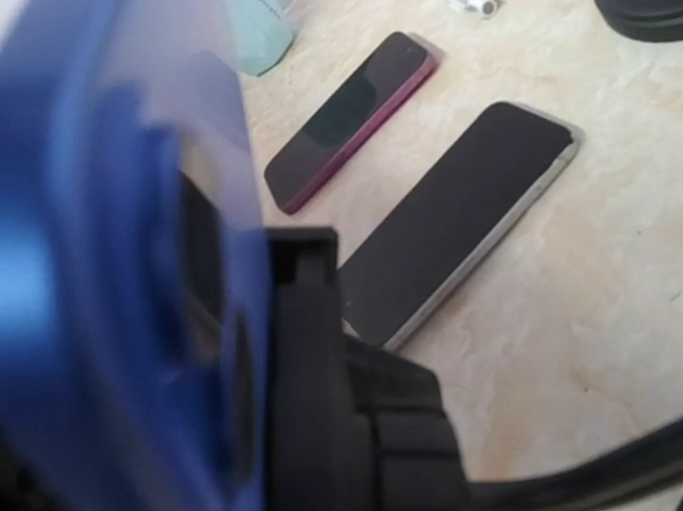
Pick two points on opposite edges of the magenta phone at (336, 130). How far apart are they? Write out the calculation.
Real span ≈ 14.4 cm
Endpoints: (273, 195), (420, 45)
Span in pixels = √((420 − 273)² + (195 − 45)²) = 210 px
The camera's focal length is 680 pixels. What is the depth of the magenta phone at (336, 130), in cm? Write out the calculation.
Depth = focal length × real span ÷ span in pixels = 680 × 14.4 ÷ 210 = 46.6 cm
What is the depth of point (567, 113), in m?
0.320
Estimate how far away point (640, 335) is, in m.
0.239
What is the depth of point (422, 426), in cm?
10.3
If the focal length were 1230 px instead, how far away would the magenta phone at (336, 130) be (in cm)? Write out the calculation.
Depth = focal length × real span ÷ span in pixels = 1230 × 14.4 ÷ 210 = 84.3 cm
